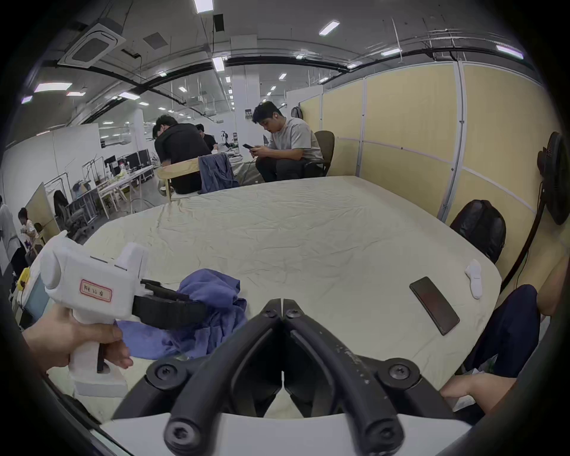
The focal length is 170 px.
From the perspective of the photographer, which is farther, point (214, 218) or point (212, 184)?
point (212, 184)

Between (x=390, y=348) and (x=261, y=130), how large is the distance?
6.810m

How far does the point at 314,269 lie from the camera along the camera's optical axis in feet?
1.361

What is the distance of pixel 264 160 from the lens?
1481 mm

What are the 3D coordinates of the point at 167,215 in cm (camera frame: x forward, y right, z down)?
(74.7, -62.1, -6.6)

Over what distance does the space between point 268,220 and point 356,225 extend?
325 millimetres

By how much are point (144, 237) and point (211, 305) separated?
0.622 m

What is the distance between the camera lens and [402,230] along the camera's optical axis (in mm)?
523

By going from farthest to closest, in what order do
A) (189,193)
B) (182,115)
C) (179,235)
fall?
(182,115) > (189,193) > (179,235)

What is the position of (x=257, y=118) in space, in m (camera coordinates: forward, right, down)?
(1.169, -0.225, -0.894)

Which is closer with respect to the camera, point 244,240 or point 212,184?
point 244,240

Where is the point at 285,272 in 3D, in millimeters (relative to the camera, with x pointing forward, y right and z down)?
(413, 0, 109)

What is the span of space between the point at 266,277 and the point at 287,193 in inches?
21.94

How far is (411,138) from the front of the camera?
0.860 m

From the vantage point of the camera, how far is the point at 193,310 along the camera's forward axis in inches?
8.21

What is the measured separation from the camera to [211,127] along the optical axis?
5897 millimetres

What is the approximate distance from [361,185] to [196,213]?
939mm

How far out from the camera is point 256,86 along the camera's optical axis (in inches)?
185.35

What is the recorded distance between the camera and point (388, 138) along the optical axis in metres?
1.071

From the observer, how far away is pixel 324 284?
37.1cm

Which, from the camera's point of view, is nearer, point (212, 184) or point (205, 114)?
point (212, 184)

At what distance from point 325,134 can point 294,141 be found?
480mm

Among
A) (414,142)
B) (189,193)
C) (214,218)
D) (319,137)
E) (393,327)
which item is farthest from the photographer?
(319,137)
